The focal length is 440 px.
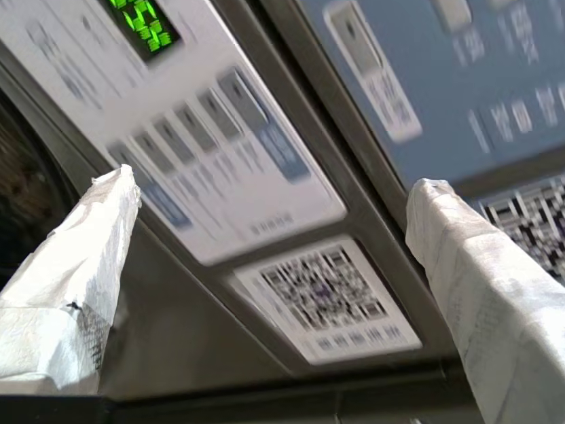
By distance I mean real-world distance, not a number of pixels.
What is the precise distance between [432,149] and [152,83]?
12.6 cm

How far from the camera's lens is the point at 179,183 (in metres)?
0.22

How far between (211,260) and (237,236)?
0.03 meters

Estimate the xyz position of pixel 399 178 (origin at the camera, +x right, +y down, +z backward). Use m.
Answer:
(0.050, -0.015, -0.199)

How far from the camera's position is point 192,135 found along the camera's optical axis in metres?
0.20

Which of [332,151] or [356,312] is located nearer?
[332,151]

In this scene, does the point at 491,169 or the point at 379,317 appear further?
the point at 379,317

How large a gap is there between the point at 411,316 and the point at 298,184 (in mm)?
108

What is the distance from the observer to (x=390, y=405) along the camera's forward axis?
0.35 meters

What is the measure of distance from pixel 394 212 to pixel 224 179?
0.08 meters

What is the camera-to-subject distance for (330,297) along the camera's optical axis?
0.26m

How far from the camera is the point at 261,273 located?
25.8 centimetres

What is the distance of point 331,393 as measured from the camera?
0.38m

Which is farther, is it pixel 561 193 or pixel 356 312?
pixel 356 312

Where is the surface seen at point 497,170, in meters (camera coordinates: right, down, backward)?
(0.086, -0.017, -0.188)

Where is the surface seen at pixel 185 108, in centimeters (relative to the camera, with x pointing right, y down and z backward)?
(-4.5, -4.7, -19.9)

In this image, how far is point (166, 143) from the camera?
21.0cm

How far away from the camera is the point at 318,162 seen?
0.660ft

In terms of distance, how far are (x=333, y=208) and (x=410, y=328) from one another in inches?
3.84

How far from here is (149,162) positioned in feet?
0.72

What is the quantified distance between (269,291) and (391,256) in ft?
0.25
